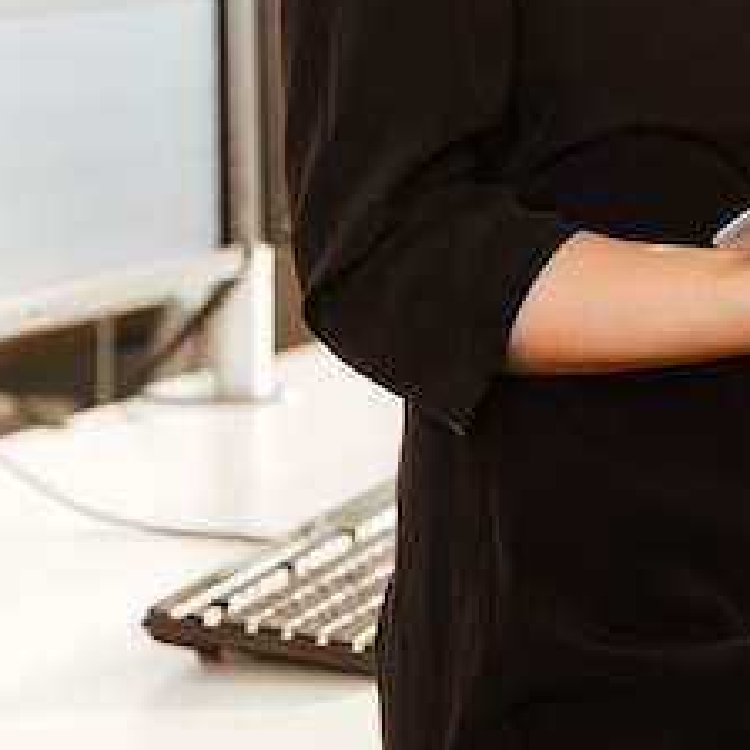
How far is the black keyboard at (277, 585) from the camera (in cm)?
215.5
